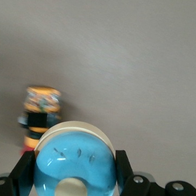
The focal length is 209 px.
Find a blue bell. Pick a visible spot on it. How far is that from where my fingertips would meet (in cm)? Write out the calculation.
Where the fingertips would meet: at (74, 159), depth ≈ 16.4 cm
Blue bell: at (74, 170), depth ≈ 12.7 cm
Forward = object depth − fingertip depth = 12.7 − 16.4 = -3.7 cm
Right of the fingertips ≈ 0.2 cm
Down from the fingertips ≈ -0.7 cm
Straight-line distance = √(forward² + right² + down²) = √((-3.7)² + 0.2² + (-0.7)²) = 3.8 cm
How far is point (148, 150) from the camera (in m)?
0.267
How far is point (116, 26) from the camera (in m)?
0.239
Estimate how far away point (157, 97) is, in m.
0.258
